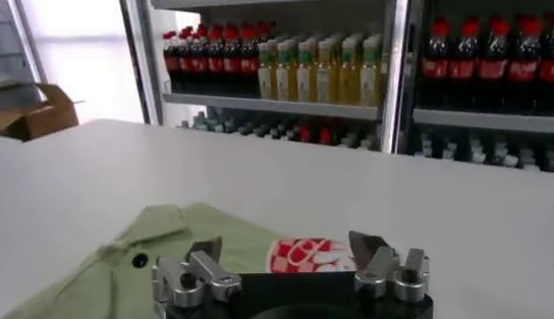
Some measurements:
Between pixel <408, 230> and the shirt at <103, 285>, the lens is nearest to the shirt at <103, 285>.
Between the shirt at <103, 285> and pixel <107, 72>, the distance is two hundred fifty-two centimetres.
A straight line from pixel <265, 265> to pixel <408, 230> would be seventeen centimetres long.
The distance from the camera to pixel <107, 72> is two hundred forty-eight centimetres.
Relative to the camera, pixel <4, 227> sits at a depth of forty-five centimetres.
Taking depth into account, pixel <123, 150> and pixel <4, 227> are twenty-five centimetres apart.
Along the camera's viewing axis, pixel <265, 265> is thirty-five centimetres out.
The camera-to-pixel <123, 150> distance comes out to sixty-seven centimetres.
